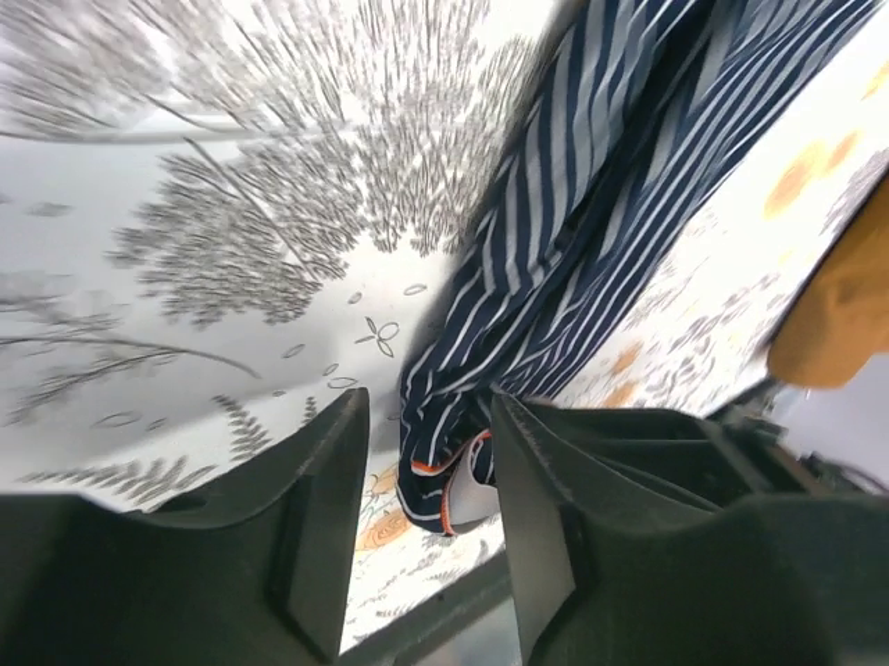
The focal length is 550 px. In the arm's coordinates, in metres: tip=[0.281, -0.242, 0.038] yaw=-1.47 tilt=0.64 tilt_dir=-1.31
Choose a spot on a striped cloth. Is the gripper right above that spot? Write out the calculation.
Striped cloth: at (659, 90)
Going straight down, the gripper lands at: (380, 350)
Error right in the image ≈ 0.077 m
Error up in the image ≈ 0.066 m
Image right, in the arm's axes = (cos(yaw), sin(yaw)) = (cos(-1.47), sin(-1.47)) = (0.101, -0.995)
Image up, in the arm's axes = (-sin(yaw), cos(yaw)) = (0.995, 0.101)
Move = error right × image right + error up × image up = 0.077 × (0.101, -0.995) + 0.066 × (0.995, 0.101) = (0.073, -0.070) m
Target = tip + move = (0.281, -0.242) + (0.073, -0.070) = (0.354, -0.312) m
Distance to move = √(0.073² + (-0.070)²) = 0.101 m
Lined up (within 0.02 m)? 0.101 ≥ 0.02, so no
